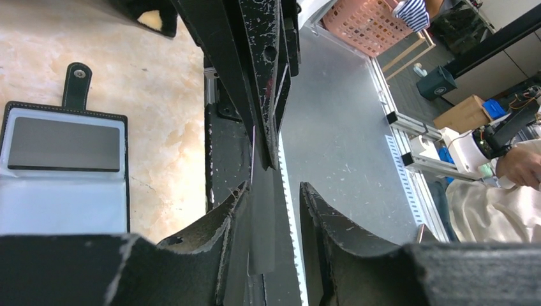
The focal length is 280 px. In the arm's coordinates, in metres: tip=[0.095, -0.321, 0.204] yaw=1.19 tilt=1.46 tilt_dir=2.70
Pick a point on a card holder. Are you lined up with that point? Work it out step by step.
Card holder: at (64, 183)
Spot straight below the gripper: (180, 257)
Offset right in the picture: about -0.122 m
Offset up in the picture: about 0.049 m
Picture right, in the arm's axes = (cos(yaw), sin(yaw)) = (cos(1.19), sin(1.19)) = (0.372, 0.928)
Picture up, in the arm's axes = (-sin(yaw), cos(yaw)) = (-0.928, 0.372)
Move = offset right * picture right + offset up * picture up = -0.122 * (0.372, 0.928) + 0.049 * (-0.928, 0.372) = (-0.091, -0.095) m
New position = tip + move = (0.095, -0.321) + (-0.091, -0.095) = (0.004, -0.416) m
Length of the move = sqrt((-0.091)^2 + (-0.095)^2) = 0.132 m
Lined up (within 0.02 m)? 0.132 >= 0.02, so no
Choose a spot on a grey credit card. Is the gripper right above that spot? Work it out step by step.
Grey credit card: at (59, 146)
Spot straight below the gripper: (180, 257)
Offset right in the picture: about -0.139 m
Offset up in the picture: about 0.082 m
Picture right, in the arm's axes = (cos(yaw), sin(yaw)) = (cos(1.19), sin(1.19)) = (0.372, 0.928)
Picture up, in the arm's axes = (-sin(yaw), cos(yaw)) = (-0.928, 0.372)
Move = offset right * picture right + offset up * picture up = -0.139 * (0.372, 0.928) + 0.082 * (-0.928, 0.372) = (-0.128, -0.098) m
New position = tip + move = (0.095, -0.321) + (-0.128, -0.098) = (-0.033, -0.419) m
Length of the move = sqrt((-0.128)^2 + (-0.098)^2) = 0.161 m
Lined up (within 0.02 m)? 0.161 >= 0.02, so no
